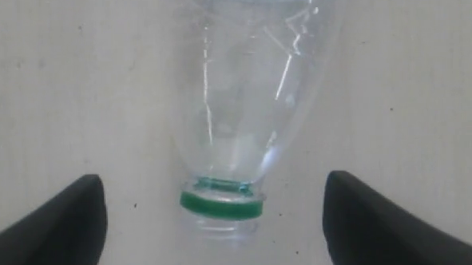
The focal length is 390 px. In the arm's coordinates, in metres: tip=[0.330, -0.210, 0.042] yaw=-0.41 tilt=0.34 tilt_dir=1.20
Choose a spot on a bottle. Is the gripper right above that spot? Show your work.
Bottle: at (256, 19)
Going straight down, the gripper lands at: (220, 197)
Error right in the picture ≈ 0.016 m
Error up in the picture ≈ 0.080 m
Picture right, in the arm's axes = (cos(yaw), sin(yaw)) = (cos(-0.41), sin(-0.41)) = (0.917, -0.399)
Picture up, in the arm's axes = (-sin(yaw), cos(yaw)) = (0.399, 0.917)
Move = error right * picture right + error up * picture up = 0.016 * (0.917, -0.399) + 0.080 * (0.399, 0.917) = (0.047, 0.067) m
Target = tip + move = (0.330, -0.210) + (0.047, 0.067) = (0.377, -0.143) m
Distance to move = sqrt(0.047^2 + 0.067^2) = 0.082 m
Lined up (within 0.02 m)? 0.082 >= 0.02, so no
